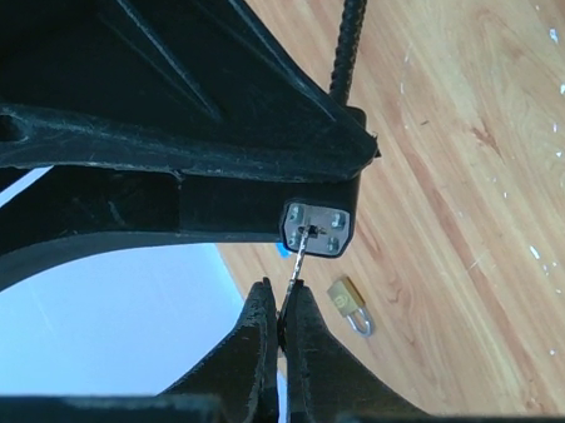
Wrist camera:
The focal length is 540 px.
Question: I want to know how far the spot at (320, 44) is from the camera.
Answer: about 16.1 in

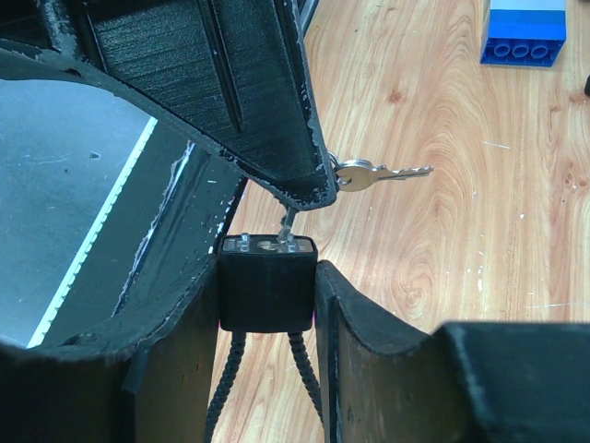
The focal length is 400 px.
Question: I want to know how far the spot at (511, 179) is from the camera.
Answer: about 13.3 in

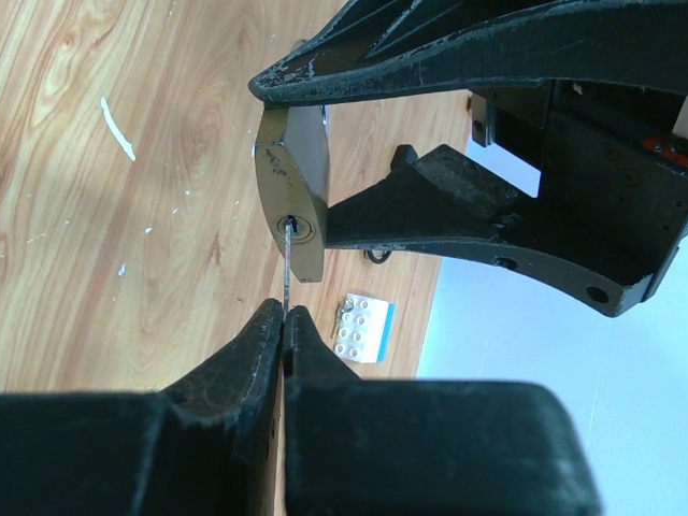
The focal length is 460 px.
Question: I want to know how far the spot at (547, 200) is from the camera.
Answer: about 7.2 in

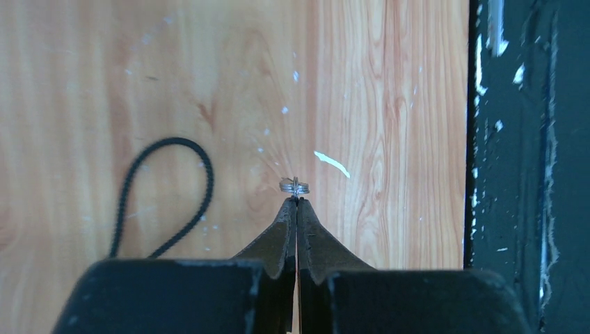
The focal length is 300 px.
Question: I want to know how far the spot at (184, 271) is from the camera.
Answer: about 1.3 in

